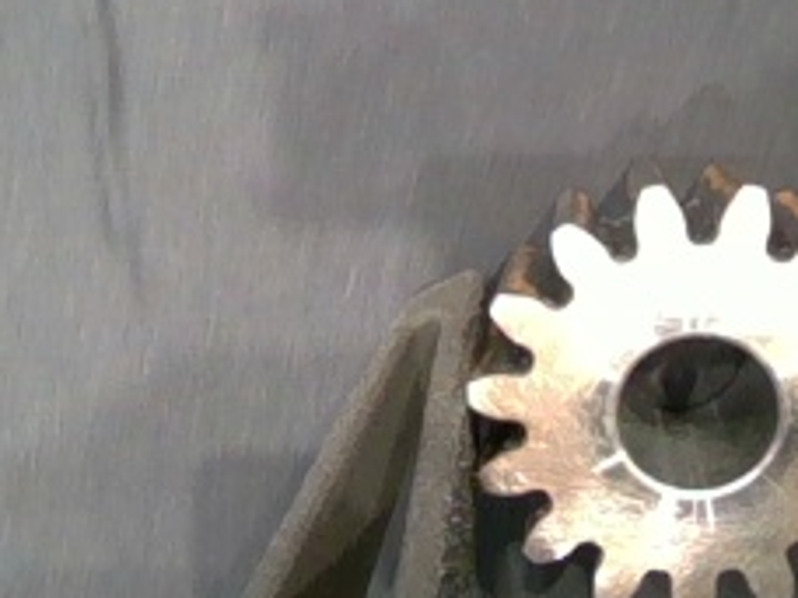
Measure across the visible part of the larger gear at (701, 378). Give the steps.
Actual span ≈ 3.6 cm
Edges: (655, 571), (747, 187)
Span in pixels = √((747 - 655)² + (571 - 187)²) = 395 px
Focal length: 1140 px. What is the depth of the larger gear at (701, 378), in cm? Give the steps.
Distance = focal length · actual span / span in pixels = 1140 · 3.6 / 395 = 10.4 cm
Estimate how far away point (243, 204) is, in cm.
12.2
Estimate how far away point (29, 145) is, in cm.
12.0
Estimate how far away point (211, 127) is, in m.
0.119
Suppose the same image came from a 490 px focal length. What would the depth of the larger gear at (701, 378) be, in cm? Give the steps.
Distance = focal length · actual span / span in pixels = 490 · 3.6 / 395 = 4.5 cm
